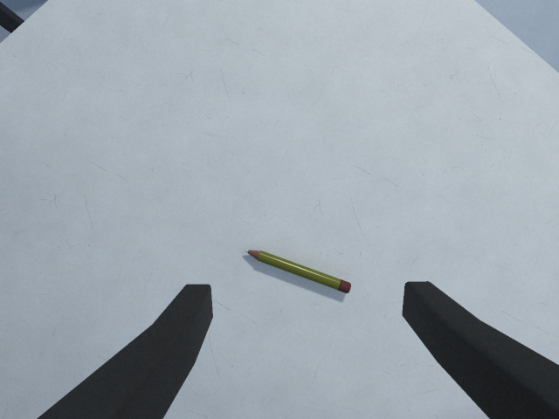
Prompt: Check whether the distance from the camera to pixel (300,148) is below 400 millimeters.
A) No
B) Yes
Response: B

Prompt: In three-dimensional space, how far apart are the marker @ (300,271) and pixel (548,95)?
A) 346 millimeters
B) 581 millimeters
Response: A

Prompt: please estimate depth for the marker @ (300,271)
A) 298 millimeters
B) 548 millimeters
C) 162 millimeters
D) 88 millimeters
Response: A

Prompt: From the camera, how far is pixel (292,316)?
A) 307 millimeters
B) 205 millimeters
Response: A

